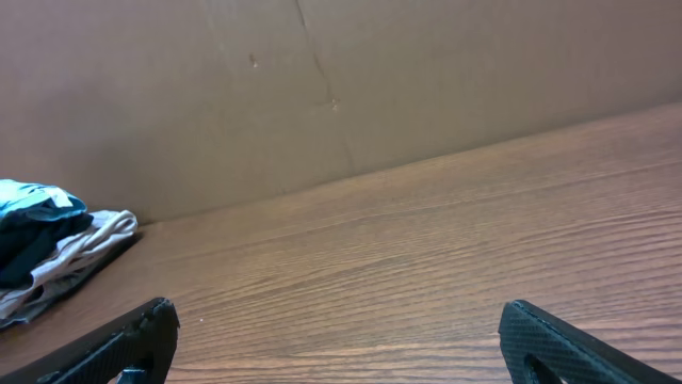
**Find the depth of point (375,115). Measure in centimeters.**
59.3

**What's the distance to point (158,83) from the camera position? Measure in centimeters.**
59.8

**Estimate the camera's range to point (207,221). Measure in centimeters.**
67.8

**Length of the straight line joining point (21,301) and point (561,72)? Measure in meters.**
0.896

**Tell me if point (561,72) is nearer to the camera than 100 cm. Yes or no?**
yes

